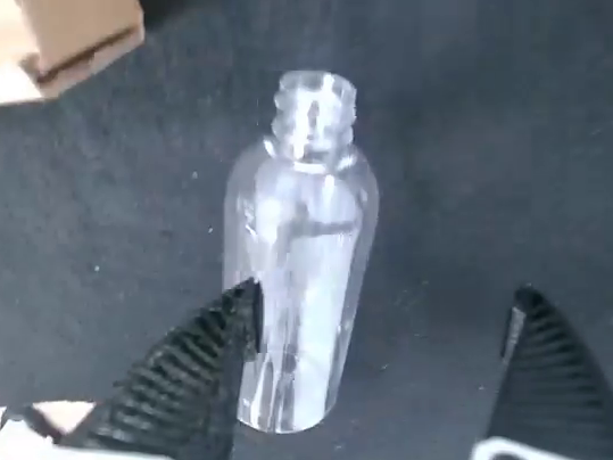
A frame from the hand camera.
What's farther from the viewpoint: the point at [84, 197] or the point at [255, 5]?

I think the point at [84, 197].

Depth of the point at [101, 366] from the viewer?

Somewhere near 22.8 centimetres.

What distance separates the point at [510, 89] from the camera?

I'd estimate 13.8 centimetres.

